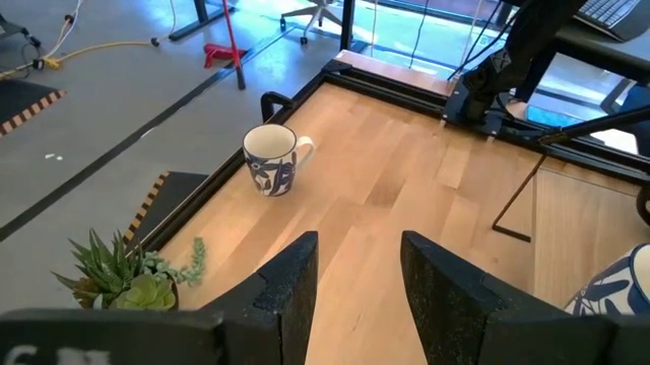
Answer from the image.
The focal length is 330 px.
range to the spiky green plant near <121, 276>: 0.39 m
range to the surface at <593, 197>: 0.43 m
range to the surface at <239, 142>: 1.96 m
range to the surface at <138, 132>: 1.97 m
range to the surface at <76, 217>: 1.56 m
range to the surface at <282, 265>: 0.08 m
